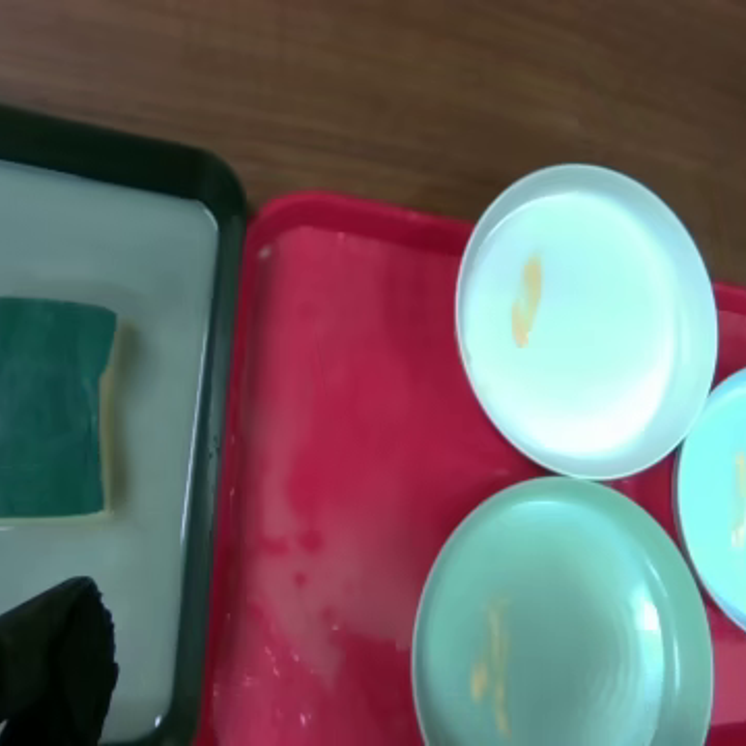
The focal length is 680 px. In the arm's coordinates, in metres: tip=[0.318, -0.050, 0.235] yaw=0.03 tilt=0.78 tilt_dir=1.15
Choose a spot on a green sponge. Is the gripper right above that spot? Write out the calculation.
Green sponge: pixel (34, 477)
Spot straight below the gripper: (234, 555)
Offset right in the picture ≈ -0.084 m
Offset up in the picture ≈ 0.032 m
Picture right, in the arm's axes = (cos(yaw), sin(yaw)) = (cos(0.03), sin(0.03)) = (1.000, 0.030)
Picture up, in the arm's axes = (-sin(yaw), cos(yaw)) = (-0.030, 1.000)
Move = offset right × picture right + offset up × picture up = -0.084 × (1.000, 0.030) + 0.032 × (-0.030, 1.000) = (-0.085, 0.029) m
Target = tip + move = (0.318, -0.050) + (-0.085, 0.029) = (0.233, -0.021) m
Length of the move = √((-0.085)² + 0.029²) = 0.090 m
Lined up (within 0.02 m)? 0.090 ≥ 0.02, so no
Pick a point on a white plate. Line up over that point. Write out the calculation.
White plate: pixel (585, 309)
Spot straight below the gripper: (234, 555)
Offset right in the picture ≈ 0.200 m
Offset up in the picture ≈ 0.149 m
Picture right, in the arm's axes = (cos(yaw), sin(yaw)) = (cos(0.03), sin(0.03)) = (1.000, 0.030)
Picture up, in the arm's axes = (-sin(yaw), cos(yaw)) = (-0.030, 1.000)
Move = offset right × picture right + offset up × picture up = 0.200 × (1.000, 0.030) + 0.149 × (-0.030, 1.000) = (0.196, 0.155) m
Target = tip + move = (0.318, -0.050) + (0.196, 0.155) = (0.514, 0.105) m
Length of the move = √(0.196² + 0.155²) = 0.250 m
Lined up already (within 0.02 m)? 0.250 ≥ 0.02, so no
